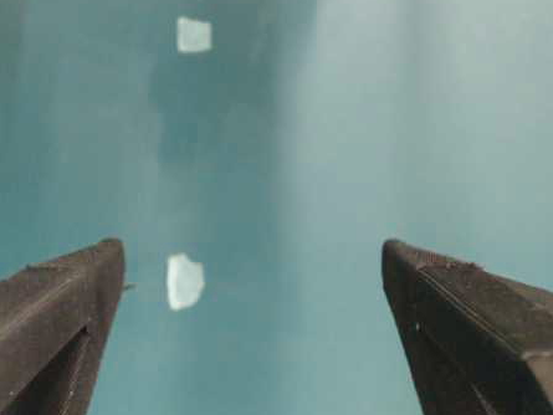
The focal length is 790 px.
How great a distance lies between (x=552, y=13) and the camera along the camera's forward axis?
1.005 feet

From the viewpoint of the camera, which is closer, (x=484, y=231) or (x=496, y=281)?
(x=496, y=281)

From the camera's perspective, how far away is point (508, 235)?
10.99 inches

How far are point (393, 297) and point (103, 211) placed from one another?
138 millimetres

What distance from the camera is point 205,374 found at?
0.256 metres

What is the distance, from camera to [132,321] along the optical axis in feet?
0.847

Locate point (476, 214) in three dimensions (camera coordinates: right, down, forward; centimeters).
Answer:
(7.1, 0.2, 28.0)

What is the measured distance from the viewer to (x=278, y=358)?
26.0cm

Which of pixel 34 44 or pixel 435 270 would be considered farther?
pixel 34 44

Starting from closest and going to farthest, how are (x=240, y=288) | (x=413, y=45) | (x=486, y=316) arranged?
(x=486, y=316) < (x=240, y=288) < (x=413, y=45)

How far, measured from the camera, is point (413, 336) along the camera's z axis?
14.7cm

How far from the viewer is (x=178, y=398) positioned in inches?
9.97

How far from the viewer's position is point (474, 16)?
30.3 centimetres

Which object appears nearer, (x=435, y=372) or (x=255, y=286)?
(x=435, y=372)

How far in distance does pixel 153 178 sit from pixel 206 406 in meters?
0.079

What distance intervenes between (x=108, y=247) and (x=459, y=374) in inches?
2.71

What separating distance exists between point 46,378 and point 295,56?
0.604ft

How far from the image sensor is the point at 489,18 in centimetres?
30.3

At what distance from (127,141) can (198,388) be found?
0.088 meters

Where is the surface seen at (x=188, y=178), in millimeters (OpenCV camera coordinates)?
(-30, -10, 274)

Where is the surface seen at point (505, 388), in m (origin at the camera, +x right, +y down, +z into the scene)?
(0.031, 0.025, 0.107)

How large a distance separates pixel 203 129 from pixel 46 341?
17.1 centimetres

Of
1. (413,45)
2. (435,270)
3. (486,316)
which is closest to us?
(486,316)
